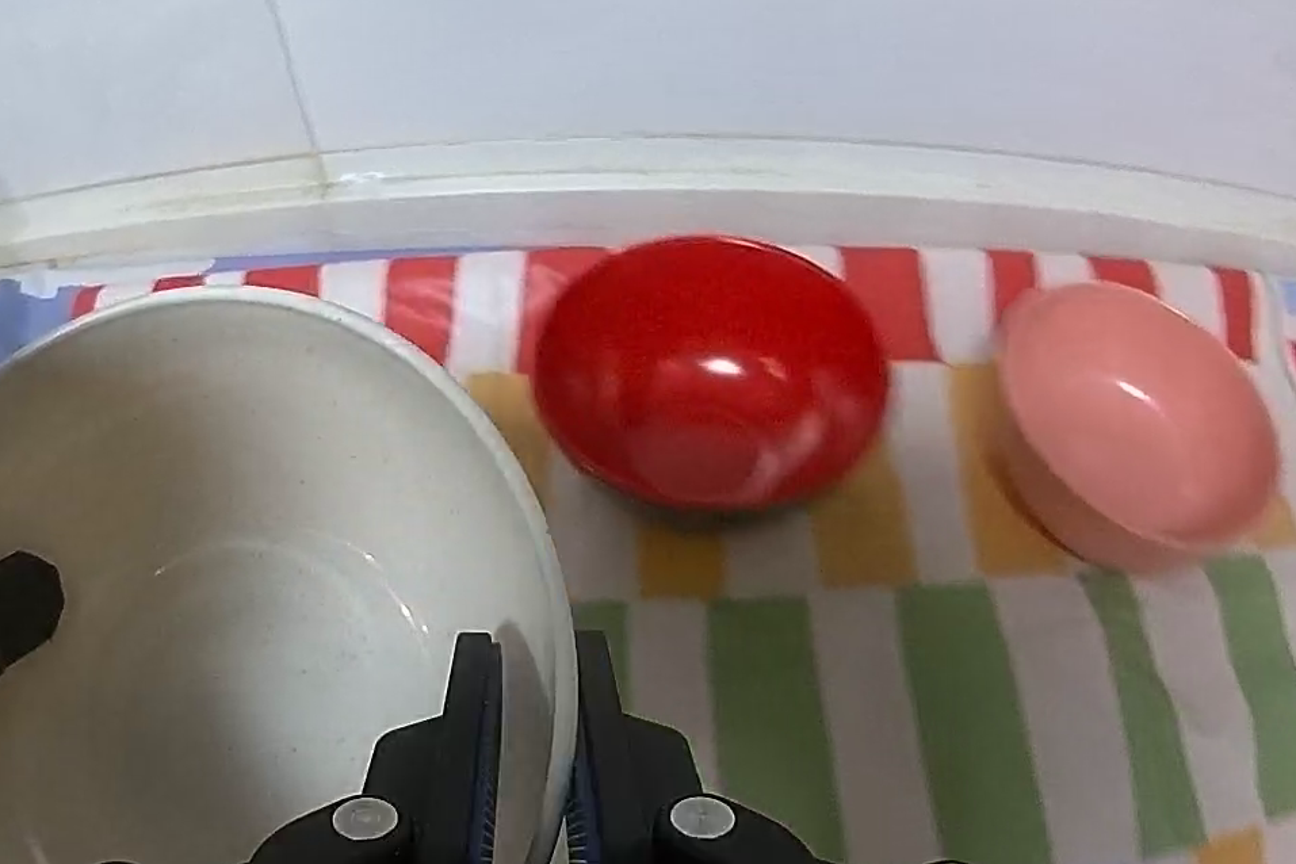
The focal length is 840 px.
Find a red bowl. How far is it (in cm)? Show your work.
Pixel: (713, 375)
Endpoints: (536, 354), (887, 395)
Size in pixels = √((887 − 536)² + (395 − 354)²) = 353 px
Physical size ≈ 11.8 cm
Distance = focal length × physical size / size in pixels = 840 × 11.8 / 353 = 28.1 cm
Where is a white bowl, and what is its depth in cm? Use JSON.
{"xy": [268, 504], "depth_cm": 14.9}
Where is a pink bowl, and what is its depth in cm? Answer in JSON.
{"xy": [1140, 448], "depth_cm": 27.5}
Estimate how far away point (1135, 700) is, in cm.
22.6
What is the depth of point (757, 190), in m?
0.357
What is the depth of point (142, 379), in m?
0.138
